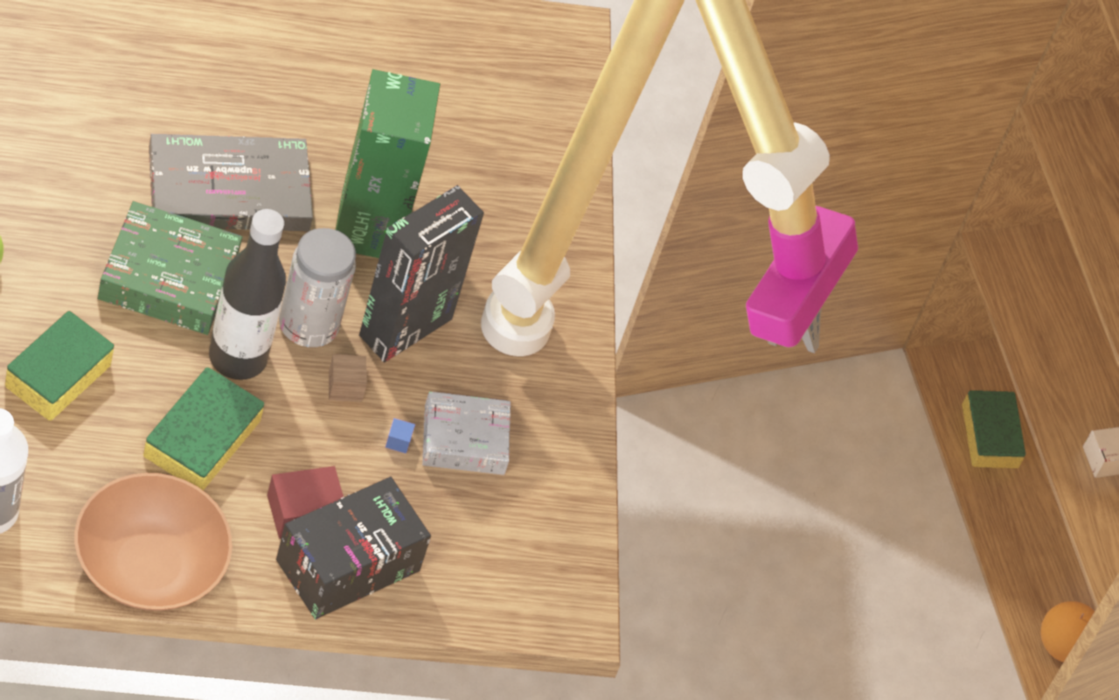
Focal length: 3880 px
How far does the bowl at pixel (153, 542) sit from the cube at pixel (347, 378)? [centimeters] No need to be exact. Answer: 26
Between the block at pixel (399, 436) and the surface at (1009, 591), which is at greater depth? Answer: surface at (1009, 591)
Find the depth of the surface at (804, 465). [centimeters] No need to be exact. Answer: 478
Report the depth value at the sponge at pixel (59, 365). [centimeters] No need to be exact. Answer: 379
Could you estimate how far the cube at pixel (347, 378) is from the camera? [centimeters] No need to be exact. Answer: 385
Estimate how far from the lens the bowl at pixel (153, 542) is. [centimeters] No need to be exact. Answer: 374
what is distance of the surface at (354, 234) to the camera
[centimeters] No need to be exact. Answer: 394
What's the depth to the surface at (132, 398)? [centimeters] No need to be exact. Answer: 383
